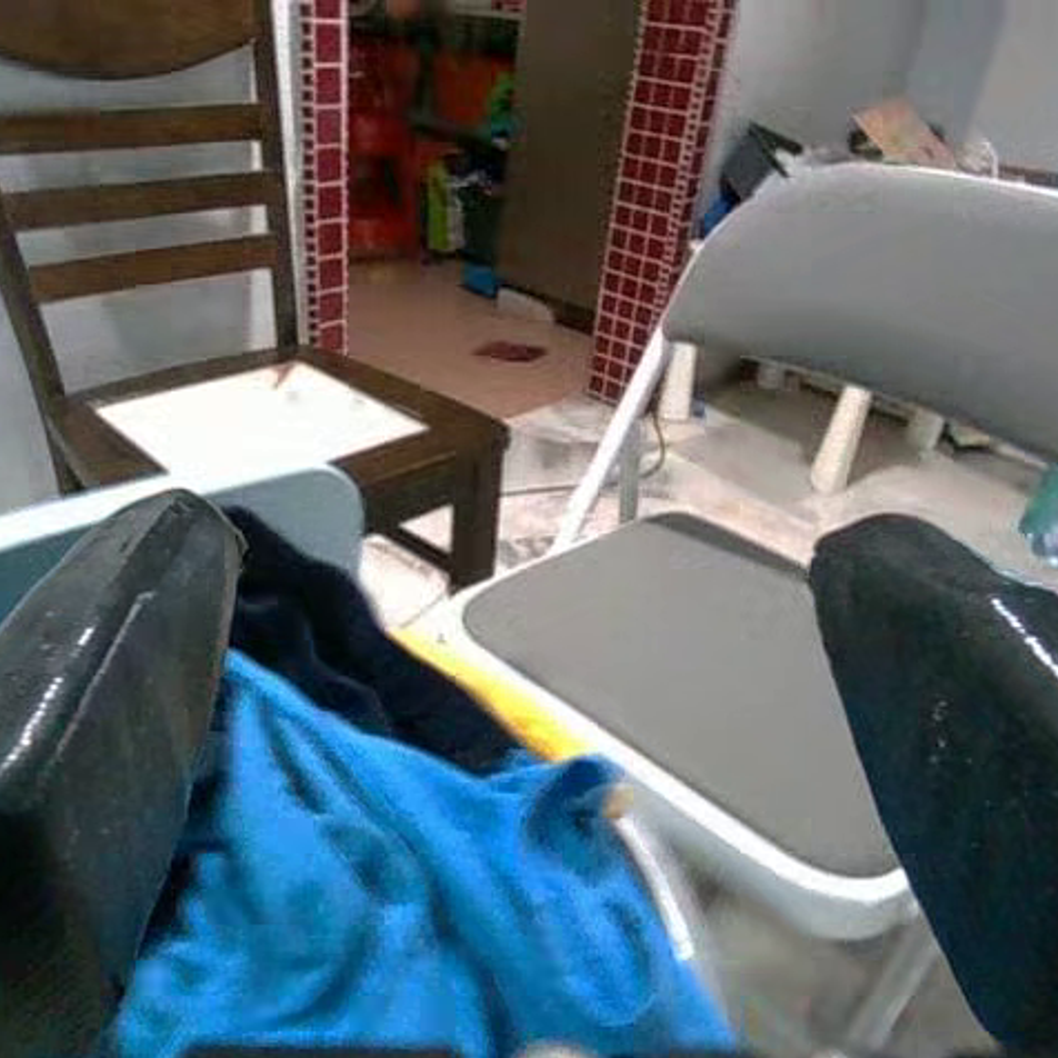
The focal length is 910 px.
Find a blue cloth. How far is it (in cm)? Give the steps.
Location: (390, 899)
Endpoints: (191, 860), (721, 1018)
Span in the image = √((721 − 191)² + (1018 − 860)²) = 553 px
Physical span ≈ 15.0 cm
Distance = focal length × physical span / span in the image = 910 × 15.0 / 553 = 24.7 cm
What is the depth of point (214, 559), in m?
0.093
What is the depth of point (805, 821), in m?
0.566
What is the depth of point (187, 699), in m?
0.086
